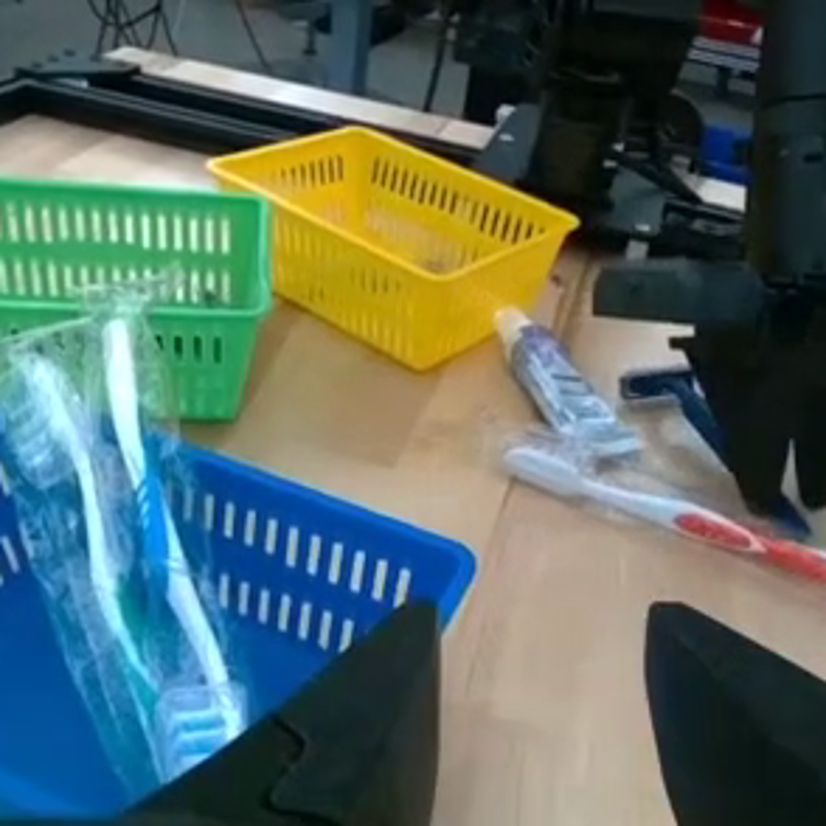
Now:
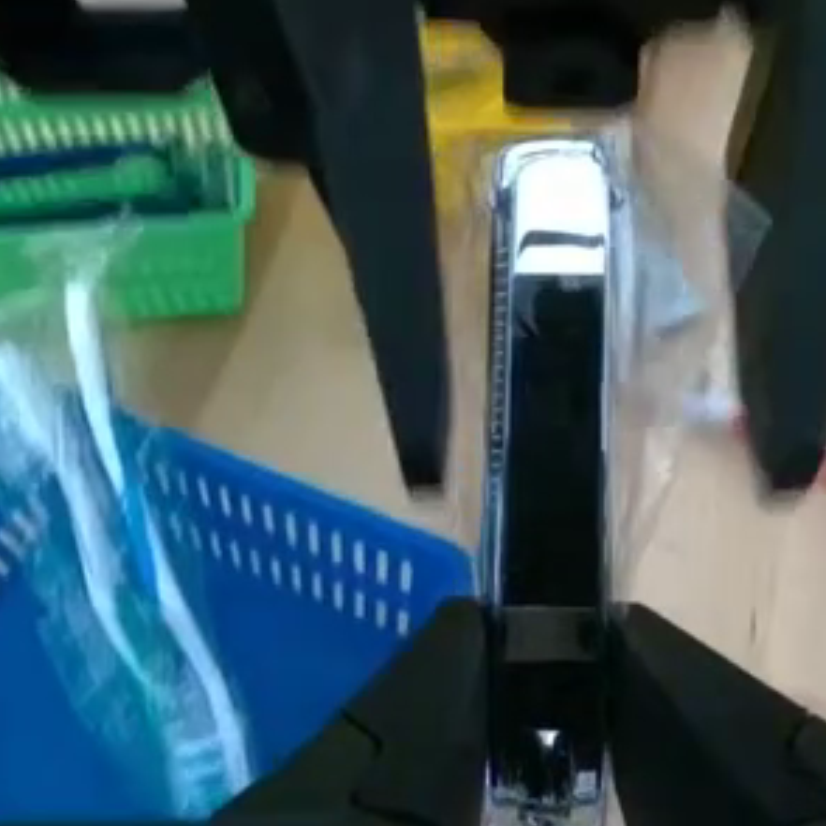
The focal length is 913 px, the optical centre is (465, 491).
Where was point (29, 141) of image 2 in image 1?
[49, 280]
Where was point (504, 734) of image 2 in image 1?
moved
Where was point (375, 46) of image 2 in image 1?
moved
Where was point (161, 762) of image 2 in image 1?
[151, 736]
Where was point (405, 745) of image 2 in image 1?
on the gripper
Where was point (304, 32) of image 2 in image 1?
moved
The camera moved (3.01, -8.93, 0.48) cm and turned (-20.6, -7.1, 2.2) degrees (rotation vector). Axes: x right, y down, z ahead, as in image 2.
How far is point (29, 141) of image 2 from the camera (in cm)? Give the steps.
Same point in image 1: (49, 280)
Lens distortion: small
With the camera's turn undone = (49, 280) rotated by (20.6, 7.1, -2.2) degrees = (111, -76)
Shift in y = -76 − 141 = -217 px
Pixels from centre = -76 − 491 = -567 px
Depth = (focal length × move down − pixels from centre × move ahead) ÷ shift = (913 × (-8.93) − (-567) × 0.48) ÷ (-217) = (-8153.09 − (-272.16)) ÷ (-217) = -7880.93 ÷ (-217) = 36.3 cm
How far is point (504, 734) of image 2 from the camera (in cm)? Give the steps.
Same point in image 1: it moved, so can't triangulate
Depth by eye ≈ 9.9 cm
